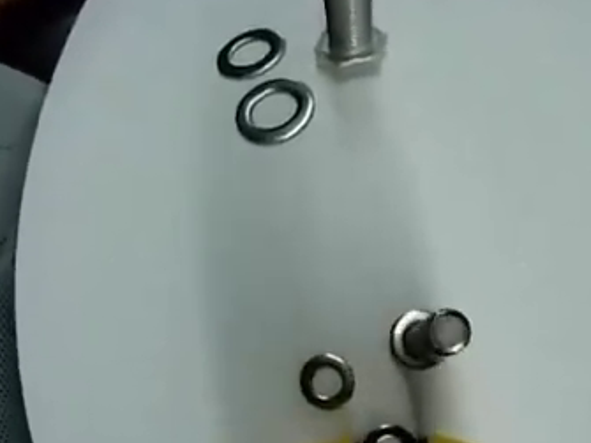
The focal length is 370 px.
Verify: point (x=417, y=16) has smaller depth from the camera than point (x=537, y=120).
(A) Yes (B) No
(B) No
What's the distance to point (x=470, y=67) from the camera position?
(A) 81 millimeters (B) 576 millimeters (C) 299 millimeters (D) 155 millimeters
(D) 155 millimeters
How far is it from point (x=380, y=392) over to point (x=89, y=219)?
(A) 315 millimeters (B) 158 millimeters
(B) 158 millimeters
Looking at this photo, what's the depth of point (x=74, y=330)?
(A) 153 millimeters (B) 95 millimeters
(A) 153 millimeters
What distance is point (x=89, y=219) from the camera at?
(A) 171 millimeters (B) 82 millimeters
(A) 171 millimeters
